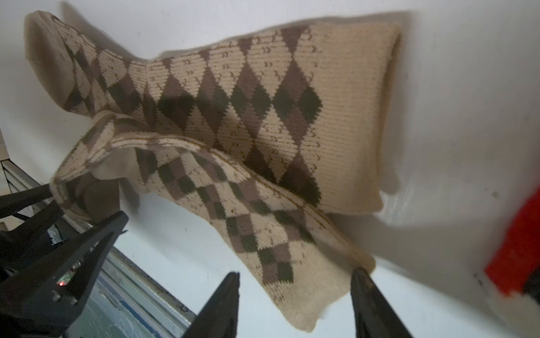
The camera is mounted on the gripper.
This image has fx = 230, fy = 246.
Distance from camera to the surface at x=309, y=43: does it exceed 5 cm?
Yes.
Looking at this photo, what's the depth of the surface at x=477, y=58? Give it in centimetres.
6.6 cm.
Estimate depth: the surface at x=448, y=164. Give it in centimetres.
7.9 cm.
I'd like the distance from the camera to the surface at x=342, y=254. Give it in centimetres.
10.4 cm.
